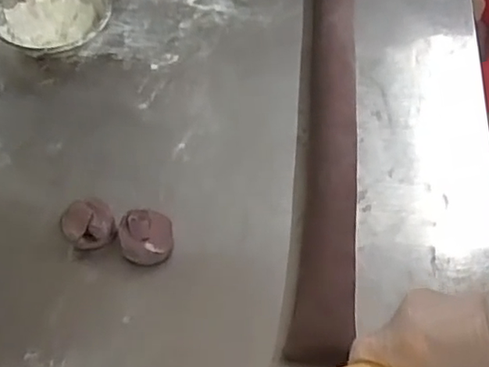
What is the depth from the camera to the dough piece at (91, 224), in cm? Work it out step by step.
Edge pixels: (60, 225), (116, 225)
Actual size parallel to the image plane ≈ 5.7 cm
Size in pixels = 116 - 60 = 56 px
Focal length ≈ 580 px
Depth = focal length × actual size / size in pixels = 580 × 5.7 / 56 = 59.0 cm
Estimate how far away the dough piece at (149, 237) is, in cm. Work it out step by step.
Edge pixels: (145, 209), (145, 266)
Actual size parallel to the image plane ≈ 5.9 cm
Size in pixels = 266 - 209 = 57 px
Depth = focal length × actual size / size in pixels = 580 × 5.9 / 57 = 60.0 cm
